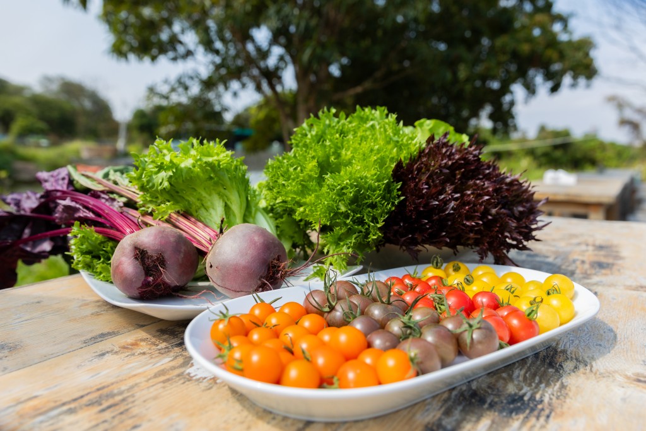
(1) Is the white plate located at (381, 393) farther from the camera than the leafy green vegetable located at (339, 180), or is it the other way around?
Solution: the leafy green vegetable
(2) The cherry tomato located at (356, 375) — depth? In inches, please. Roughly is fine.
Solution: 14 in
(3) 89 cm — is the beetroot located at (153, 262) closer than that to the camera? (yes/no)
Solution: yes
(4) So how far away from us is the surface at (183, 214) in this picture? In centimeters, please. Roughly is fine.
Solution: 66 cm
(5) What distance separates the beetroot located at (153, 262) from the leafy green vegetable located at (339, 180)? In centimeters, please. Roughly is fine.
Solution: 20 cm
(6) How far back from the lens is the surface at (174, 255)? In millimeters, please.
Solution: 551 mm
